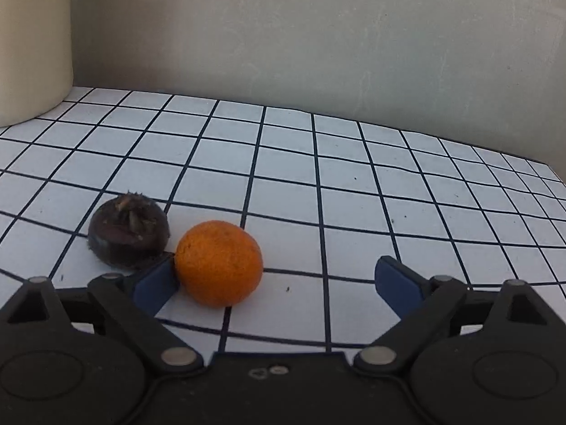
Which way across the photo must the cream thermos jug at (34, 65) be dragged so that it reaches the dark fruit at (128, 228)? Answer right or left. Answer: right
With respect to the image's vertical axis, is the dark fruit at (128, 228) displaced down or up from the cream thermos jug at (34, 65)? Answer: down
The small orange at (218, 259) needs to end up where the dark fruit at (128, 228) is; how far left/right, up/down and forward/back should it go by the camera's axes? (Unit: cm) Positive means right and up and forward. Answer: [-4.8, +0.8, +1.9]
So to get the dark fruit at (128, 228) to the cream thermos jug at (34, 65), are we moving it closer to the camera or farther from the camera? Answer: farther
